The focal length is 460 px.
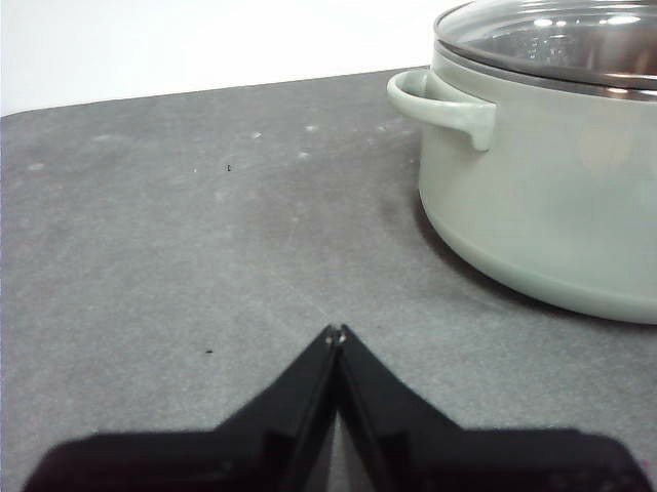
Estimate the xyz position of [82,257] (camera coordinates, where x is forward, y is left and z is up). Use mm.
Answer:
(360, 194, -8)

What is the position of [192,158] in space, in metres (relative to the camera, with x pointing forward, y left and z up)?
(0.502, 0.154, 0.096)

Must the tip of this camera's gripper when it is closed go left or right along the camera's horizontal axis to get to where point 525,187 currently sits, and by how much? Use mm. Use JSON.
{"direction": "right", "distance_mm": 95}

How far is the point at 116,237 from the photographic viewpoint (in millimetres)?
380

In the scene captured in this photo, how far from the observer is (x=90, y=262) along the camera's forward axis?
0.35 metres

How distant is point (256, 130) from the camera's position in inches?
21.86

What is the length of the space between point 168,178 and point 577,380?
1.278 feet

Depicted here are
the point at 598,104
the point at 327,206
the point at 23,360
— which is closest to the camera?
the point at 598,104

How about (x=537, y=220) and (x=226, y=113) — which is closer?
(x=537, y=220)

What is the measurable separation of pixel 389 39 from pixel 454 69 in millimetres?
520

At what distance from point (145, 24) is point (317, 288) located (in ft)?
1.70

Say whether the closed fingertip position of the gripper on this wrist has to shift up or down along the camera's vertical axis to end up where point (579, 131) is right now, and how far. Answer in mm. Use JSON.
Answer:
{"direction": "up", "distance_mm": 78}

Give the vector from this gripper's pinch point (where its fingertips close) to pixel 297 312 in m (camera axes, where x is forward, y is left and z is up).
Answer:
(0.165, 0.025, -0.015)

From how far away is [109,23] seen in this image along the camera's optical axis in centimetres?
61.9

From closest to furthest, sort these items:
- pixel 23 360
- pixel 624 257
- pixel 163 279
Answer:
pixel 624 257 < pixel 23 360 < pixel 163 279

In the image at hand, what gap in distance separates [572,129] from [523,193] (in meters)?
0.04

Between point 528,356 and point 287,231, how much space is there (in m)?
0.20

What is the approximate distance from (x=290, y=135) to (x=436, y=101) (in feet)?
1.06

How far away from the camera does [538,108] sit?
214 mm

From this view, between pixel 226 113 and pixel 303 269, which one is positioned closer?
pixel 303 269

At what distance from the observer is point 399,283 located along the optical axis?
1.028 feet

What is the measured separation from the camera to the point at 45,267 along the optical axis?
35.2 centimetres

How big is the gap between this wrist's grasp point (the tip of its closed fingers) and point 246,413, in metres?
0.05

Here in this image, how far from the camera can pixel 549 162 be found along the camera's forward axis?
22.0cm

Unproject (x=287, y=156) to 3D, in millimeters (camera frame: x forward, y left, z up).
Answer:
(490, 51, 96)

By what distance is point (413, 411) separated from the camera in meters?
0.08

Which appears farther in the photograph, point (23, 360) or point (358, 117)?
point (358, 117)
